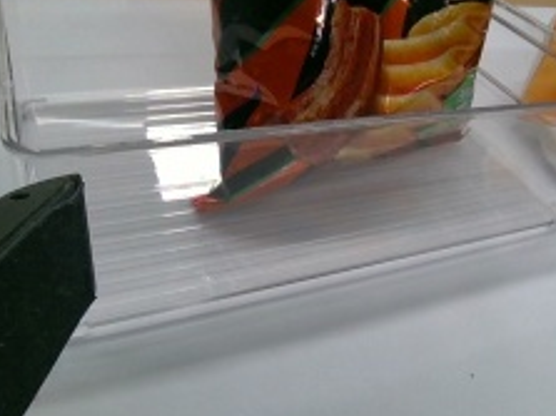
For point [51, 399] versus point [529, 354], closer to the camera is point [51, 399].
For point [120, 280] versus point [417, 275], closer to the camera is point [120, 280].
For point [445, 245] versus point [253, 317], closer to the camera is point [253, 317].
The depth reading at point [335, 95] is 214 mm.
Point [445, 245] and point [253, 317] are 101 mm apart.
